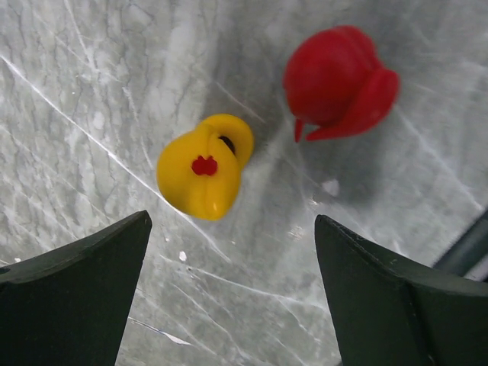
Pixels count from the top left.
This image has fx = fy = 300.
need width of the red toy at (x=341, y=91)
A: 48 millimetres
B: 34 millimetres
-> B
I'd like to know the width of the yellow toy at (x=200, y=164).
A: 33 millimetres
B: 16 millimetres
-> A
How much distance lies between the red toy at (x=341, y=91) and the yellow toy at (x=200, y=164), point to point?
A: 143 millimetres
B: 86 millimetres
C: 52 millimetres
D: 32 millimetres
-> C
